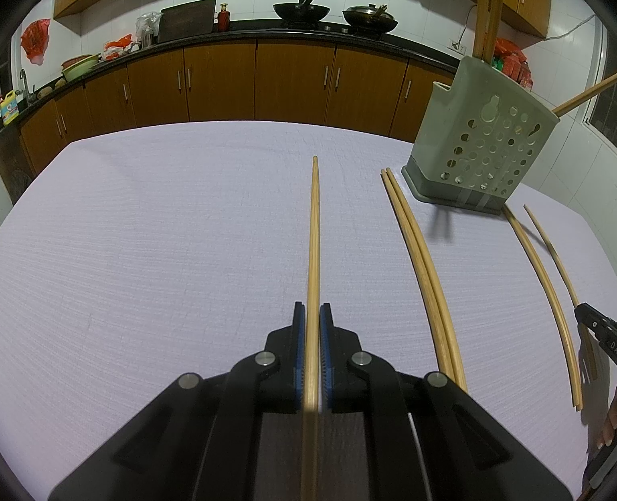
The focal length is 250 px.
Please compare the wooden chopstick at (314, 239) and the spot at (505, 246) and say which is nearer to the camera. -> The wooden chopstick at (314, 239).
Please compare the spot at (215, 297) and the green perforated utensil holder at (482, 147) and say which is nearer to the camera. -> The spot at (215, 297).
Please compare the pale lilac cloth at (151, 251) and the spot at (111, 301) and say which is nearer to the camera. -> The spot at (111, 301).
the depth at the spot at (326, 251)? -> About 16 cm.
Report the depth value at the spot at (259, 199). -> About 19 cm.
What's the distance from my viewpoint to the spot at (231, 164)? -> About 22 cm.
